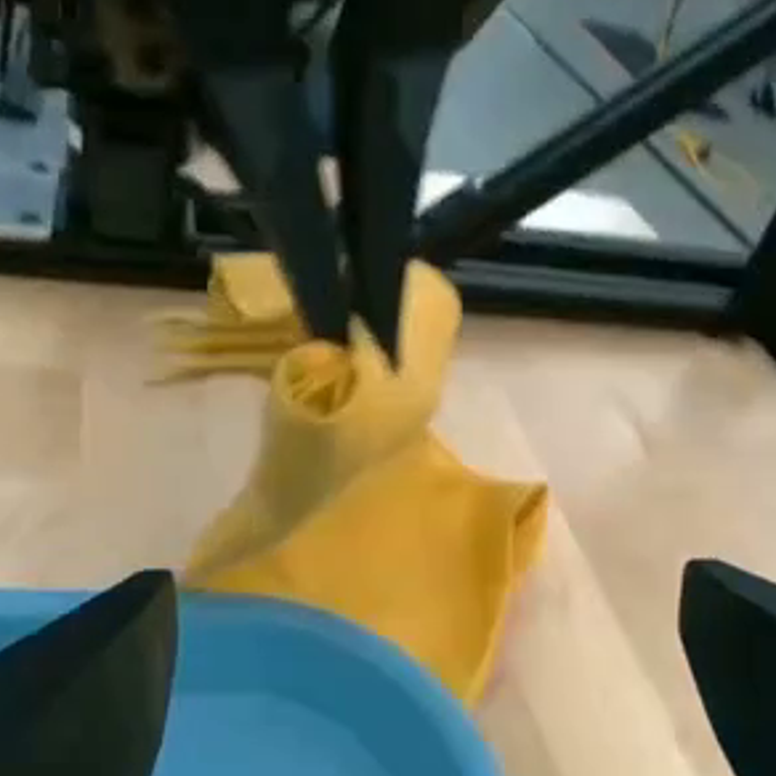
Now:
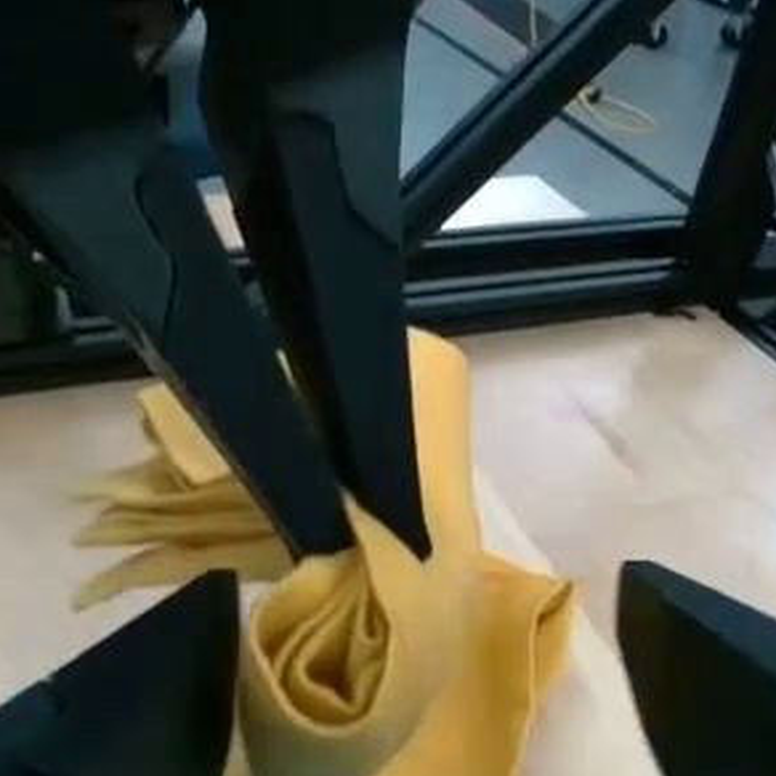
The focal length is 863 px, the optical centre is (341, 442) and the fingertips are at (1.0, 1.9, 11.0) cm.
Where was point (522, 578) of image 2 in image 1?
[506, 486]
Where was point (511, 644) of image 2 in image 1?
[494, 535]
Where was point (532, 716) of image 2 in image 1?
[509, 598]
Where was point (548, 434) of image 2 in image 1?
[585, 411]
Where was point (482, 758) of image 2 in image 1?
[466, 617]
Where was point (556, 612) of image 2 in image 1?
[531, 513]
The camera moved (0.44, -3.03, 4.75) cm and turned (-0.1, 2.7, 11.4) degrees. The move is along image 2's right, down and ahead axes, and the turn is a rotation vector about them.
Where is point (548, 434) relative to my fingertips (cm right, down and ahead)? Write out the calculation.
Same point in image 1: (585, 411)
Lens distortion: small
Without the rotation = (585, 411) rotated by (0.1, -2.7, -11.4) degrees = (531, 367)
Disparity in y = 367 - 434 = -67 px
Pixels from centre = 367 - 442 = -75 px
Depth = (focal length * move down - pixels from centre * move ahead) / disparity = (863 * (-3.03) - (-75) * 4.75) / (-67) = (-2614.89 - (-356.25)) / (-67) = -2258.64 / (-67) = 33.7 cm
Right of the camera = (x - centre x) * depth / focal length = (548 - 341) * 33.7 / 863 = 8.1 cm
Down from the camera = (y - centre y) * depth / focal length = (434 - 442) * 33.7 / 863 = -0.3 cm
Offset = (right, down, depth) - fingertips = (8.1, -0.3, 33.7) - (1.0, 1.9, 11.0) = (7.1, -2.2, 22.7) cm
Between the fingers? no
